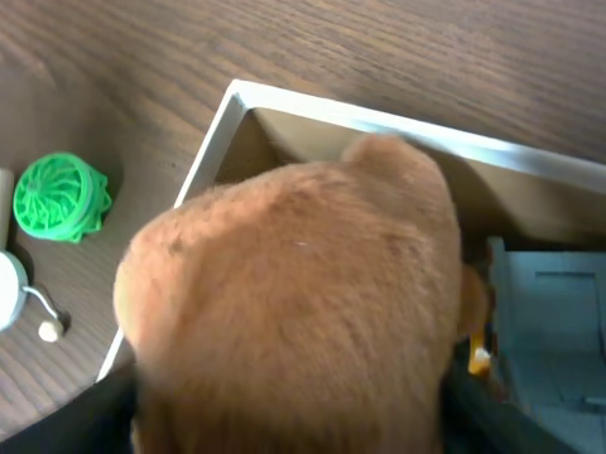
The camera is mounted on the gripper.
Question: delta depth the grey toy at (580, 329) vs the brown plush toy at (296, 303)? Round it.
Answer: 6 centimetres

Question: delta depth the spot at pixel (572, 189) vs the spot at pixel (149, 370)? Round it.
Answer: 4 centimetres

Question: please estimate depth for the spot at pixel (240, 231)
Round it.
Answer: 8 centimetres

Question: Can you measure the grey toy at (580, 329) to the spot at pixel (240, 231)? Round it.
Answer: 11 centimetres

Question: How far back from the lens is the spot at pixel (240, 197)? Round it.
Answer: 8 centimetres

